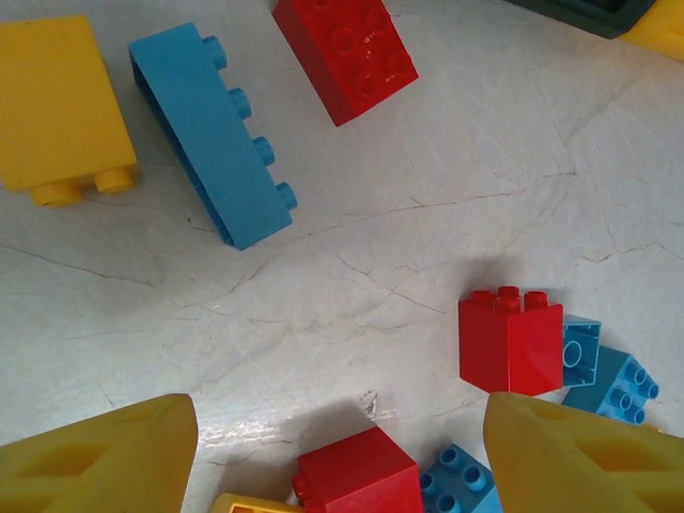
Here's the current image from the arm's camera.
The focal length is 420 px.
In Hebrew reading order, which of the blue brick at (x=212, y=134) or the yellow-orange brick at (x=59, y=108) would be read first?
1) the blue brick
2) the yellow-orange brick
1

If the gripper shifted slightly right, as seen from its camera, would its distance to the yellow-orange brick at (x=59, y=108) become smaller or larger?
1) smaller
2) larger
2

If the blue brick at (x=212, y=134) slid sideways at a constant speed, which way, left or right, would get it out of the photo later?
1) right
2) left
1

